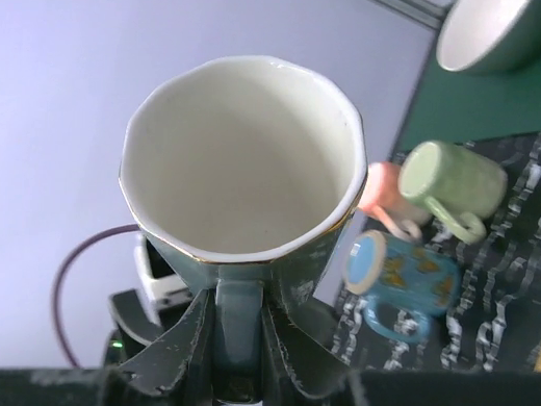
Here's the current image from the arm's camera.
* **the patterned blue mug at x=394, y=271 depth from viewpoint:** 0.476 m
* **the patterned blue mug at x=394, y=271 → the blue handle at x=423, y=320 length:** 0.084 m
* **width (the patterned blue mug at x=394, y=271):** 0.132 m
